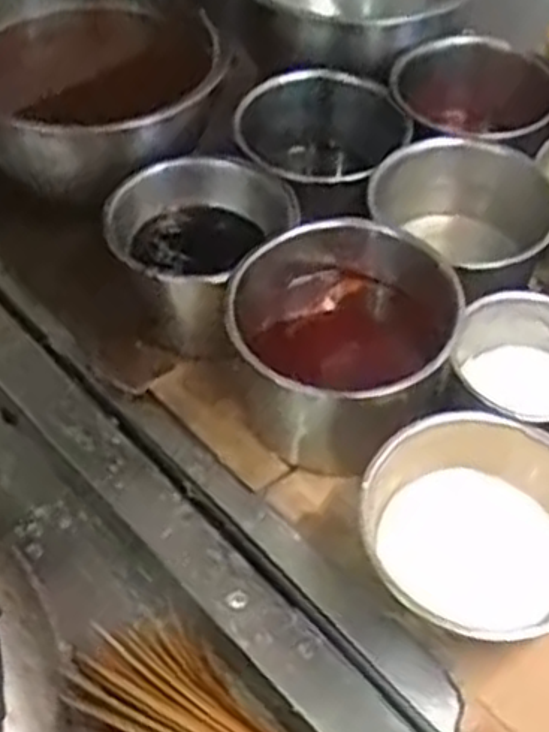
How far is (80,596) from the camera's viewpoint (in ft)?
2.61

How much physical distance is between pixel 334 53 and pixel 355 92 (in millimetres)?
99

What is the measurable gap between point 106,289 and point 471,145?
0.34 metres

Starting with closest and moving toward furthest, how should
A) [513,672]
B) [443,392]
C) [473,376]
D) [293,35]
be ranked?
[513,672] < [443,392] < [473,376] < [293,35]

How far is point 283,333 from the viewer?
2.707 feet

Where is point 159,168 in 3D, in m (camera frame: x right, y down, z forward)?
(-0.097, -0.165, 0.846)

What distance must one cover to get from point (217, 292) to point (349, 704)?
32.9cm

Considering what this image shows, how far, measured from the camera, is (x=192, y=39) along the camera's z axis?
89.2 centimetres

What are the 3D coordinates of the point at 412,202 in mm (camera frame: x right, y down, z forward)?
(124, -146, 903)

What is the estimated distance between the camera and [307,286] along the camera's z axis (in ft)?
2.66

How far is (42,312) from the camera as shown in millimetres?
899

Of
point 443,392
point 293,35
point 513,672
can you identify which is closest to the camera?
point 513,672

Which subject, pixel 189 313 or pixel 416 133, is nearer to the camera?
pixel 189 313

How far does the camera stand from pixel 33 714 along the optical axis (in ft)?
2.21

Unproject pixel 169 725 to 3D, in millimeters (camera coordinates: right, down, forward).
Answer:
(-74, 255, 689)

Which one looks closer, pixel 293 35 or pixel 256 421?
pixel 256 421

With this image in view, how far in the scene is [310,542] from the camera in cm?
75.1

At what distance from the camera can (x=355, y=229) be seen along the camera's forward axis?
0.78 meters

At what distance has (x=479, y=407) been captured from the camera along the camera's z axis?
72.3 cm

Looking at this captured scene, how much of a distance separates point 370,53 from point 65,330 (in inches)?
16.02

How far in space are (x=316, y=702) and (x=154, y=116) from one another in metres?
0.51

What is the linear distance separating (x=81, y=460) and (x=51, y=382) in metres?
0.08

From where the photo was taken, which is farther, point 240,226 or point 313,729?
point 240,226
